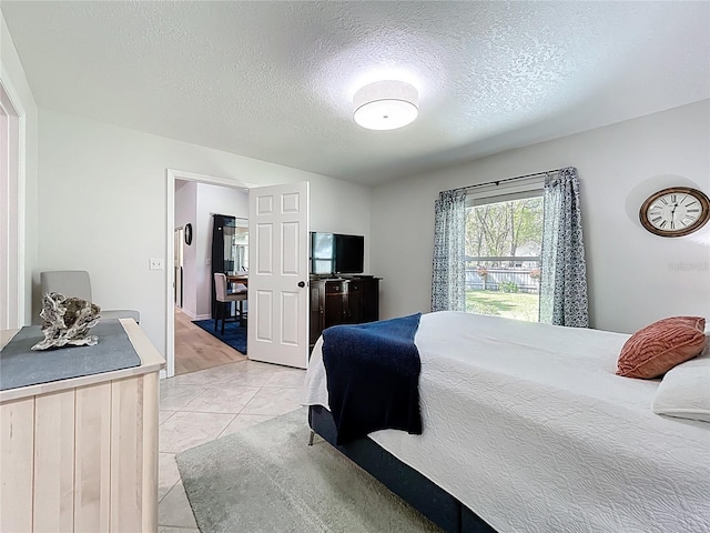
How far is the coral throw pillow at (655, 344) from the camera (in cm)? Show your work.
Edges: (615, 373), (706, 322)
Actual span ≈ 38.1 cm
Span in pixels = sqrt((706 - 615)^2 + (373 - 322)^2) = 104 px
Focal length ≈ 310 px
Distance = focal length * actual span / span in pixels = 310 * 38.1 / 104 = 113.6 cm
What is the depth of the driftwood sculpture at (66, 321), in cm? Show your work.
Edges: (39, 315), (100, 315)
Actual span ≈ 21.1 cm
Span in pixels = 100 - 39 = 61 px
Distance = focal length * actual span / span in pixels = 310 * 21.1 / 61 = 107.2 cm
